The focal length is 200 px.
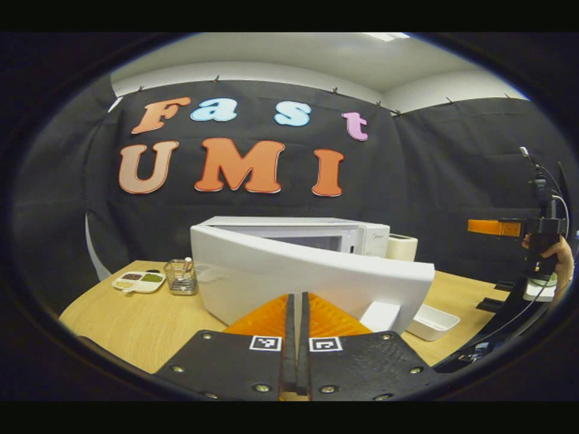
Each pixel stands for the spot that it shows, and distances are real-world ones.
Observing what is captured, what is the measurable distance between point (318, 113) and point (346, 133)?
0.693 ft

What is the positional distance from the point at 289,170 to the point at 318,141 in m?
0.262

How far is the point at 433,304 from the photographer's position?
36.9 centimetres

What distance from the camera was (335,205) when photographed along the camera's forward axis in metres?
0.939

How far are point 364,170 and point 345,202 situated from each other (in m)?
0.263

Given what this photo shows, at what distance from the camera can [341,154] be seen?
965 millimetres

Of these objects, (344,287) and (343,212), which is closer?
(344,287)

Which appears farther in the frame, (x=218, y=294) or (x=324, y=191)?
(x=324, y=191)

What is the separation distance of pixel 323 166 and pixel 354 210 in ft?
1.006

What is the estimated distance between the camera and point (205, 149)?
0.760 metres

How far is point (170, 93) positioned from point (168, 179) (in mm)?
595

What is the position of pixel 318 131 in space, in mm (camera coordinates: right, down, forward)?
(151, -524, 934)

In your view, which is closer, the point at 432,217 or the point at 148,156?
the point at 148,156

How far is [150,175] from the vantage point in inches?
27.21

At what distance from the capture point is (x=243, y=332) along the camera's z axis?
0.275 ft

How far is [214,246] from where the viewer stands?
0.257 m

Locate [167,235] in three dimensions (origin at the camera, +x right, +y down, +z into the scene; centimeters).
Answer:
(-54.3, 9.0, 73.7)

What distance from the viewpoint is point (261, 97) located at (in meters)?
0.845

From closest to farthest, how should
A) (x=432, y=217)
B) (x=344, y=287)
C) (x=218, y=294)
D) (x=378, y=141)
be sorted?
(x=344, y=287) → (x=218, y=294) → (x=432, y=217) → (x=378, y=141)

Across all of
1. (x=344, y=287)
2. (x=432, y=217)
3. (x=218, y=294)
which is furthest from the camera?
(x=432, y=217)

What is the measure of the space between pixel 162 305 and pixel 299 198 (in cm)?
72.9

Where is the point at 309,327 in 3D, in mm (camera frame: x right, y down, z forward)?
(10, 68, 89)

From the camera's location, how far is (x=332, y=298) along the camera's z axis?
5.76 inches
